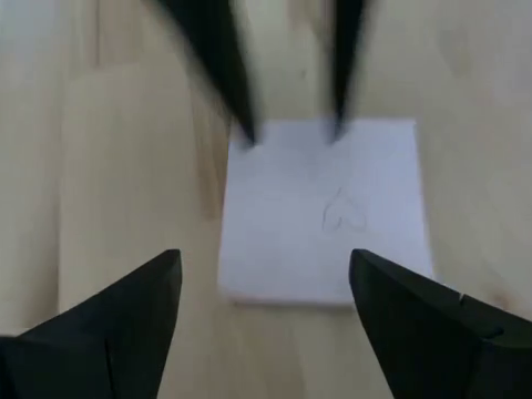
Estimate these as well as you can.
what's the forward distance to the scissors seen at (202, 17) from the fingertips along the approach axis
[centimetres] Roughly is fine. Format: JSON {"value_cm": 2}
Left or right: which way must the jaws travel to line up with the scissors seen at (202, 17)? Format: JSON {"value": "left"}
